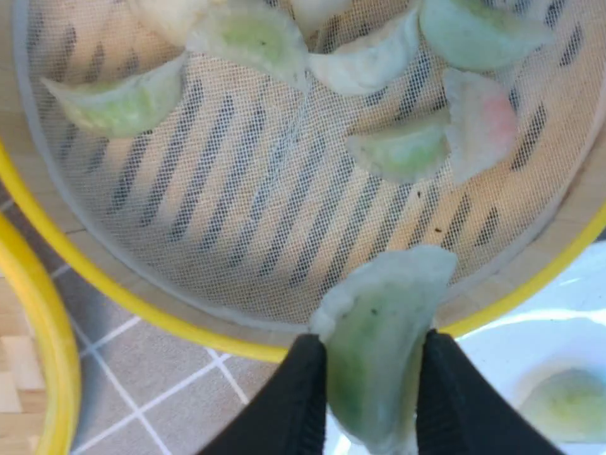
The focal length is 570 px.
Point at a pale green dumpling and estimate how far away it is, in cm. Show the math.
Pixel: (115, 109)
Opposite edges: (64, 111), (182, 90)
Span in the image = √((182 − 64)² + (111 − 90)²) = 120 px
Real span ≈ 4.5 cm
Distance from the camera = focal length × real span ÷ span in the image = 570 × 4.5 ÷ 120 = 21.4 cm
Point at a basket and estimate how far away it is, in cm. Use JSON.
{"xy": [219, 253], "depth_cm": 24.5}
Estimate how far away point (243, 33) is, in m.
0.219
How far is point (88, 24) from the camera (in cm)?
23.1
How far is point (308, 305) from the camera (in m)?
0.245
